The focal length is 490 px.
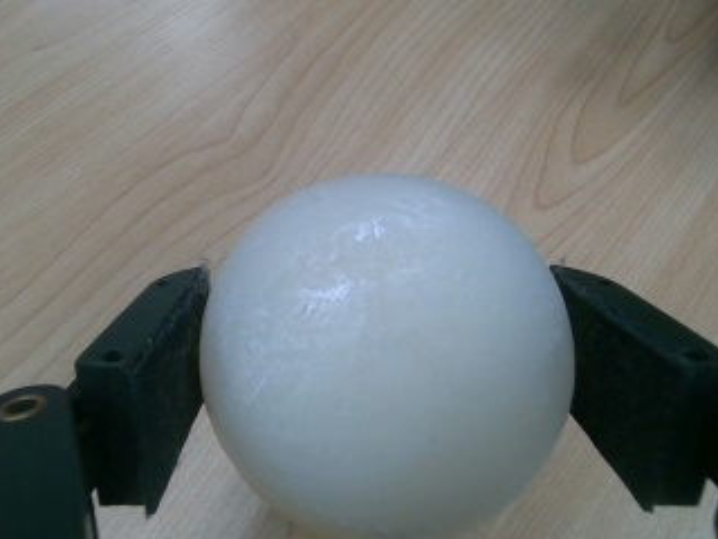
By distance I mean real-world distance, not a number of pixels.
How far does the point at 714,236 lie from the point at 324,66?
168 millimetres

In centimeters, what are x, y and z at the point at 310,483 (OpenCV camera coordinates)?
(-0.7, 3.1, 6.9)

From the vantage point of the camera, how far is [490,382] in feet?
0.237

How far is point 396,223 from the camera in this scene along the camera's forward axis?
0.256 ft

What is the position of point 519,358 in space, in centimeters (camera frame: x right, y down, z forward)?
(2.4, 1.3, 7.5)

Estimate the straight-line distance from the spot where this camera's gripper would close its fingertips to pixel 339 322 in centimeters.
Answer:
4.3

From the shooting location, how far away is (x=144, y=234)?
0.178 m

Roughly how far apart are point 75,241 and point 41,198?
0.026 metres

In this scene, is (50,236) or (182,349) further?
(50,236)

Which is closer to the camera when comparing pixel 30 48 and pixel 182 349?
pixel 182 349

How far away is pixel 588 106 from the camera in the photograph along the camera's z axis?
21.2 cm

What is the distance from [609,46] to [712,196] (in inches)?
3.29

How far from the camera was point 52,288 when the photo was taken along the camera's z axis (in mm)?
168

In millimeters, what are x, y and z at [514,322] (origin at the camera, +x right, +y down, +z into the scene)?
(24, 8, 76)

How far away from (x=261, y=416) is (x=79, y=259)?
0.138 metres

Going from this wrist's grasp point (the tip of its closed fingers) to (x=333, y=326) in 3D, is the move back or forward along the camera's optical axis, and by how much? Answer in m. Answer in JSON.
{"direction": "back", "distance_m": 0.043}

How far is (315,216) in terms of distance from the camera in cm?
8.0

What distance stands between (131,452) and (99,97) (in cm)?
19.1

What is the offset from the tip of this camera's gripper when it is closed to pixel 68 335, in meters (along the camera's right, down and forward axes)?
(-0.102, 0.015, 0.047)

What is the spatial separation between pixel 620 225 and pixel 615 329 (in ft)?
0.407

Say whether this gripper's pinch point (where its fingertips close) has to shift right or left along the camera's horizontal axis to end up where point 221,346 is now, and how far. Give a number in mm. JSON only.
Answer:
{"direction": "left", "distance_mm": 23}

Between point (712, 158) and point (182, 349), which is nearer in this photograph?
point (182, 349)

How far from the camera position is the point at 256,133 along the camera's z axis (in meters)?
0.200

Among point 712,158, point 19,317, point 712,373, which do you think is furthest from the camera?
point 712,158

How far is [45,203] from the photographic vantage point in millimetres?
183

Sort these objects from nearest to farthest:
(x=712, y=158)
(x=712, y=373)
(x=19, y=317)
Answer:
(x=712, y=373) → (x=19, y=317) → (x=712, y=158)

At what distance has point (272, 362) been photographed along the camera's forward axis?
71mm
